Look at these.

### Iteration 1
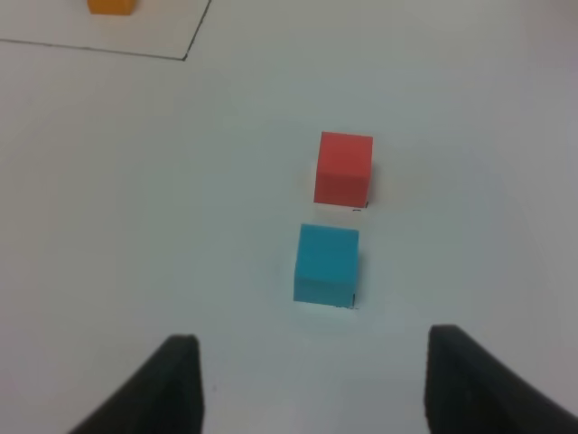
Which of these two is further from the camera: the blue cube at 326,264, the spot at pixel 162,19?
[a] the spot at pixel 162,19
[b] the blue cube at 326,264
a

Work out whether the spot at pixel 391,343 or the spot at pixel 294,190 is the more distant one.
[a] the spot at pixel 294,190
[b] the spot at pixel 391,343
a

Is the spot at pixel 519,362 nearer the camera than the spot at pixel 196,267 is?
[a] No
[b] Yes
b

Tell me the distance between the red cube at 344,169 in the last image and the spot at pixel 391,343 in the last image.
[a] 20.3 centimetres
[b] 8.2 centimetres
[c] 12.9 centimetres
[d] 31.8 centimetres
c


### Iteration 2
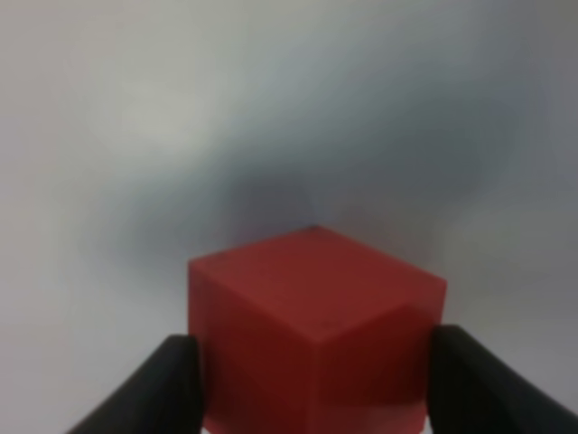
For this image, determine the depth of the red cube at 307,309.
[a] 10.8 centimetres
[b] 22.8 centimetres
a


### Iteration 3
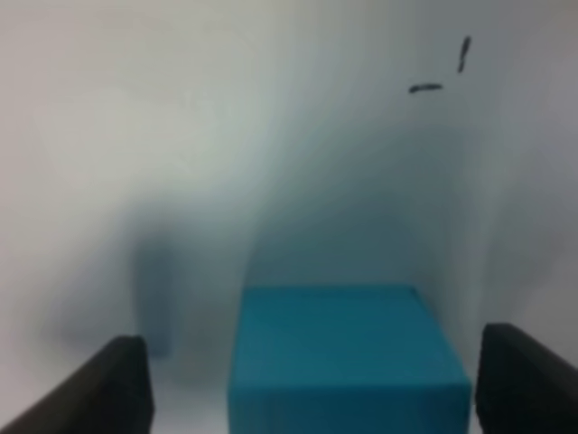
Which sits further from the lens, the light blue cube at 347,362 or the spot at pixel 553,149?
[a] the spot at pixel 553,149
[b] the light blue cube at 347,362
a

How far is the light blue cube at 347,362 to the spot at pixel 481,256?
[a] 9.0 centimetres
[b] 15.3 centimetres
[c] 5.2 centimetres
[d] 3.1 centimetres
c

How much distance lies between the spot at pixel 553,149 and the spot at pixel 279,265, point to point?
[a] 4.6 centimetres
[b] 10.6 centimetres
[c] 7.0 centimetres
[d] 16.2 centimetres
c

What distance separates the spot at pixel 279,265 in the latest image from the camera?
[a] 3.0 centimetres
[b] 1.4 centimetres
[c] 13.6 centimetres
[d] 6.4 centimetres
c

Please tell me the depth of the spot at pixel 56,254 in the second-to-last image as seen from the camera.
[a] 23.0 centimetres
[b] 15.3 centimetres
b

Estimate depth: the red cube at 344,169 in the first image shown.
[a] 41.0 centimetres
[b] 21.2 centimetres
a

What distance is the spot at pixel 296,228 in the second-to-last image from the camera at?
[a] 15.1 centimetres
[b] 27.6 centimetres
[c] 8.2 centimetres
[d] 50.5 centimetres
a

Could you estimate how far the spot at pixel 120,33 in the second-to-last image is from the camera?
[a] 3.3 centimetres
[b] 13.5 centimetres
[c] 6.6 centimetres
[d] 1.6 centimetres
b

